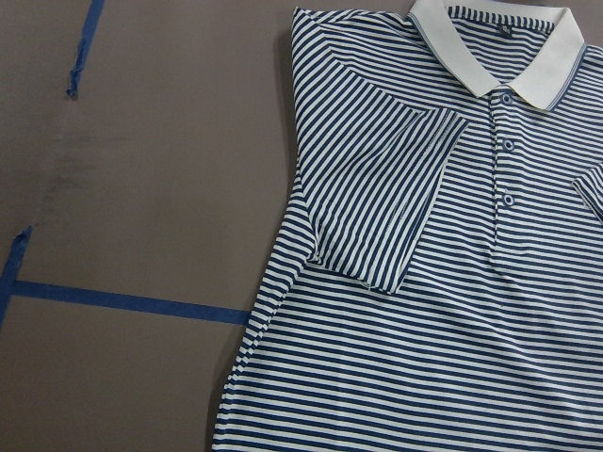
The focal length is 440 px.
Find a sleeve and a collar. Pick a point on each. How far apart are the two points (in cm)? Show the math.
Sleeve: at (373, 154), depth ≈ 36.3 cm
Collar: at (541, 84), depth ≈ 41.4 cm
Offset in the image plane ≈ 18.4 cm
Depth offset = 41.4 - 36.3 = 5.1 cm
Straight-line distance = √(offset in the image plane² + depth offset²) = √(18.4² + 5.1²) = 19.1 cm
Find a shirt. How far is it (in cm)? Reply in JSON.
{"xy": [426, 317], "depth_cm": 32.7}
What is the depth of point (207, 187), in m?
0.34
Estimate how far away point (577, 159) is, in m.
0.40
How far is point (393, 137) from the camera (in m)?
0.37
